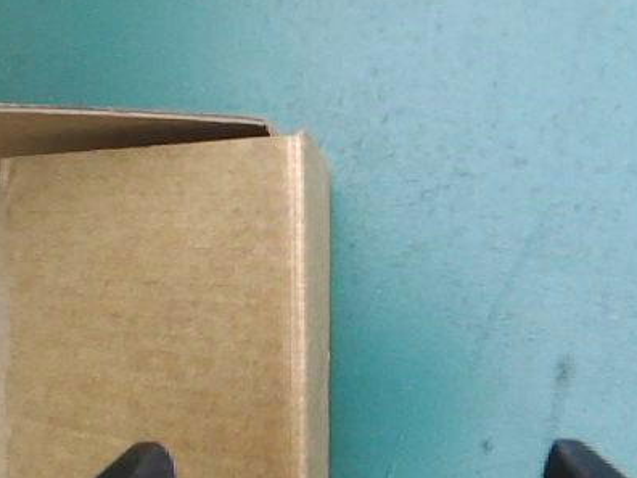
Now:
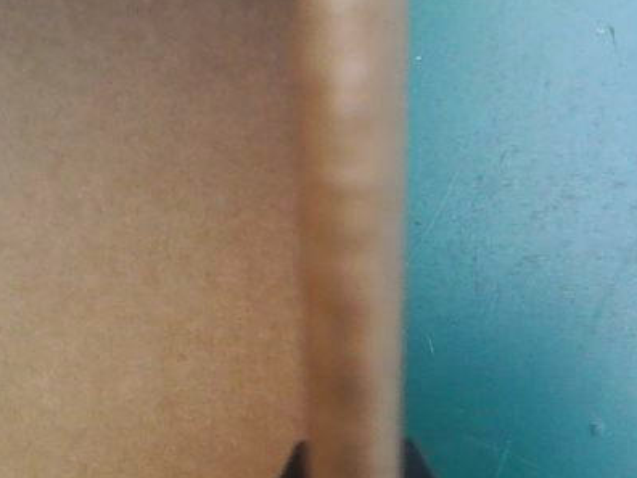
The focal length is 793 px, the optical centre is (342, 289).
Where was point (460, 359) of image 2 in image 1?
[337, 368]
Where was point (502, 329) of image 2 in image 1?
[386, 331]
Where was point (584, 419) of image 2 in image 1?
[477, 434]
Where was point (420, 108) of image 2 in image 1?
[280, 46]
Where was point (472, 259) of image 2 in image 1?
[349, 246]
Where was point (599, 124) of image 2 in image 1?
[498, 85]
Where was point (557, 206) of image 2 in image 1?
[449, 185]
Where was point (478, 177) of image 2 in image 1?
[355, 143]
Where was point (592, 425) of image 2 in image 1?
[486, 441]
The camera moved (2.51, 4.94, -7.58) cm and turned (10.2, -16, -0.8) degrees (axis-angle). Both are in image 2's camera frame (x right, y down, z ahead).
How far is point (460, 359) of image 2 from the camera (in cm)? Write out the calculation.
Same point in image 1: (337, 368)
Lens distortion: small
With the camera's turn undone = (337, 368) rotated by (-10.2, 16, 0.8) degrees = (566, 523)
Parallax in y = 523 - 359 = 164 px
Pixels from centre = 523 - 289 = 234 px
Depth = (focal length * move down - pixels from centre * move ahead) / parallax = (793 * 4.94 - 234 * (-7.58)) / 164 = (3917.42 - (-1773.72)) / 164 = 5691.14 / 164 = 34.7 cm
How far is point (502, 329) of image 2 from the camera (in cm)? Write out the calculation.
Same point in image 1: (386, 331)
Lens distortion: small
With the camera's turn undone = (386, 331) rotated by (-10.2, 16, 0.8) degrees = (621, 485)
Parallax in y = 485 - 329 = 156 px
Pixels from centre = 485 - 289 = 196 px
Depth = (focal length * move down - pixels from centre * move ahead) / parallax = (793 * 4.94 - 196 * (-7.58)) / 156 = (3917.42 - (-1485.68)) / 156 = 5403.1 / 156 = 34.6 cm
